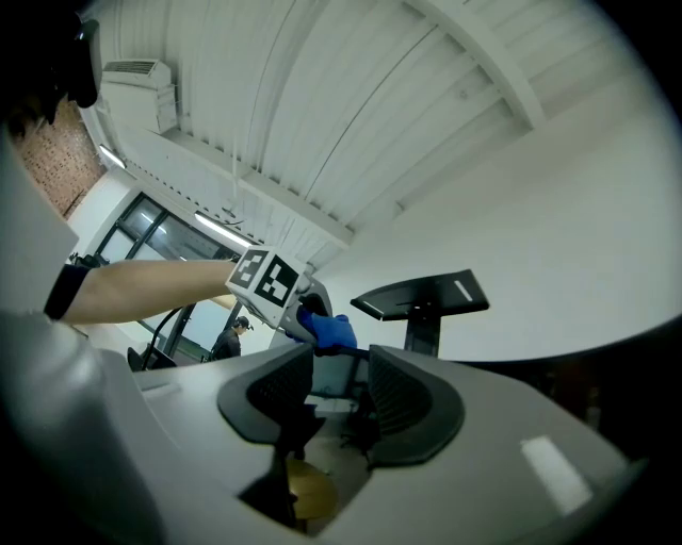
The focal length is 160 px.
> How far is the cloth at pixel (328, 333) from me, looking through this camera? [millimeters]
288 mm
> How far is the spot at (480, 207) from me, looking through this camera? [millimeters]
619 mm
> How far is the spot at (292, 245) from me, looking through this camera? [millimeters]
2464 mm
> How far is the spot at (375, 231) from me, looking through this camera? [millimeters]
1468 mm
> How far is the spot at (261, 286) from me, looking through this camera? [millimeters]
177 mm
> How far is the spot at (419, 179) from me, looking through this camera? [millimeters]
1074 mm
